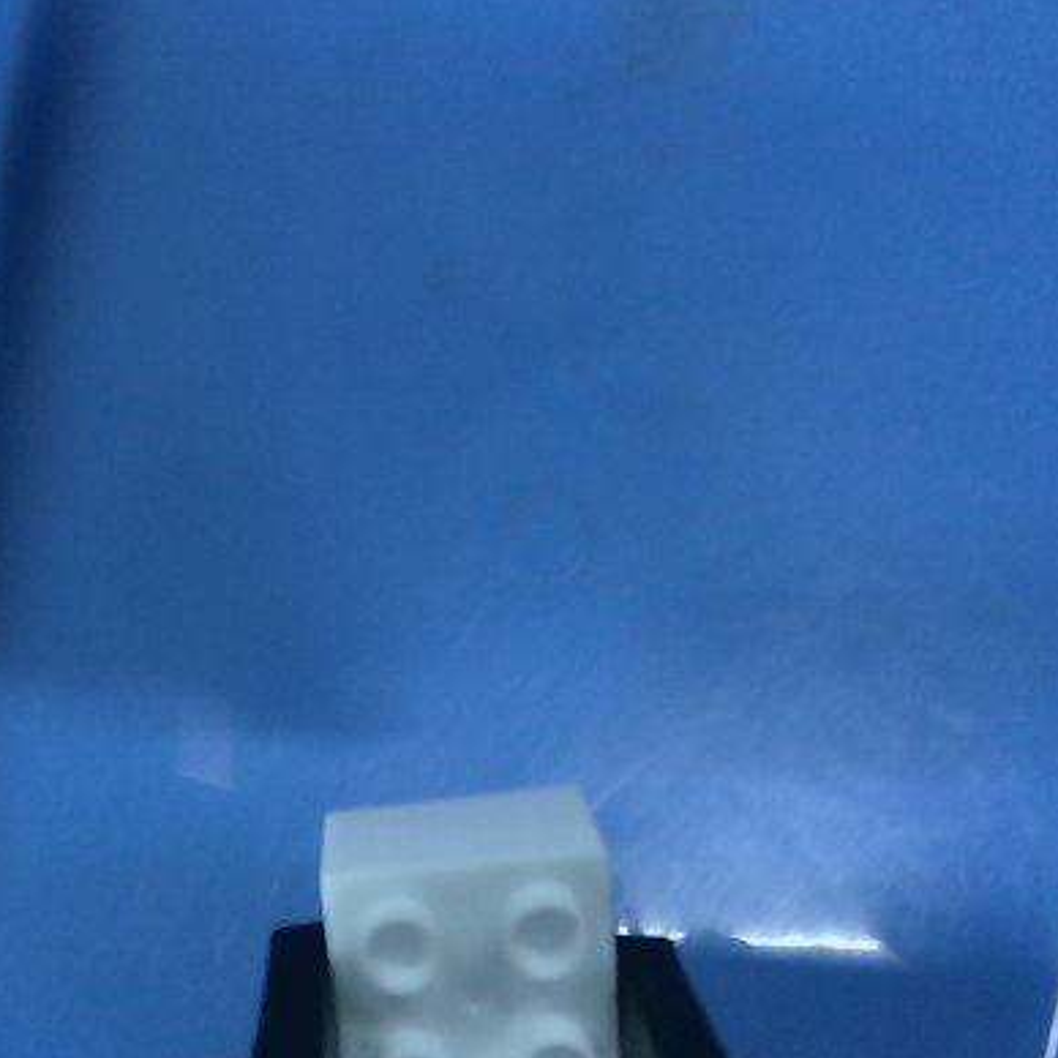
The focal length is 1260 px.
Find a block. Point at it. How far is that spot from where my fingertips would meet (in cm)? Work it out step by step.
Where the fingertips would meet: at (483, 997), depth ~ 16.0 cm
Block: at (467, 906), depth ~ 14.3 cm
Ahead = object depth - fingertip depth = 14.3 - 16.0 = -1.7 cm
Right of the fingertips ~ -0.3 cm
Down from the fingertips ~ -1.7 cm
Total distance = sqrt(ahead**2 + right**2 + down**2) = sqrt((-1.7)**2 + (-0.3)**2 + (-1.7)**2) = 2.4 cm
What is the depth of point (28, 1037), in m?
0.226
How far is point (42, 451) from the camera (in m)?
0.222
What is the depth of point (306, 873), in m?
0.226
